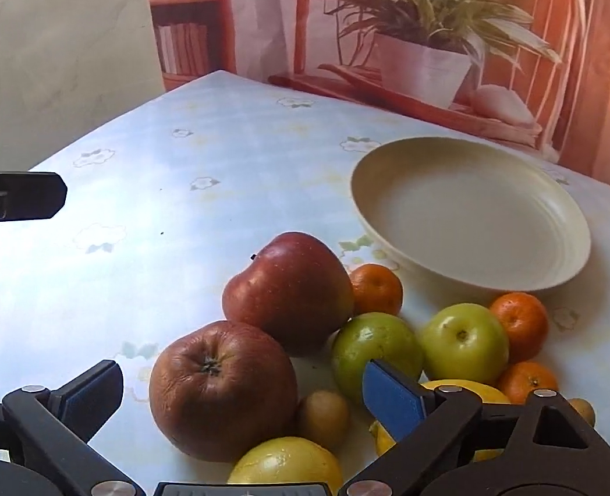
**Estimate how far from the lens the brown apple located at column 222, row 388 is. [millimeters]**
159 millimeters

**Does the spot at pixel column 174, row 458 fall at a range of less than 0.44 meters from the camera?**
yes

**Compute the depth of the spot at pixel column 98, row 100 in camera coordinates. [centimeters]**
94.1 centimeters

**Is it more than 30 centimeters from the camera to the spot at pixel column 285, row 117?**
yes

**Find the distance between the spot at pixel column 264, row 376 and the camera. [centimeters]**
16.7 centimeters

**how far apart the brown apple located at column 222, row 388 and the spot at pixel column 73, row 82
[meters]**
1.000 meters

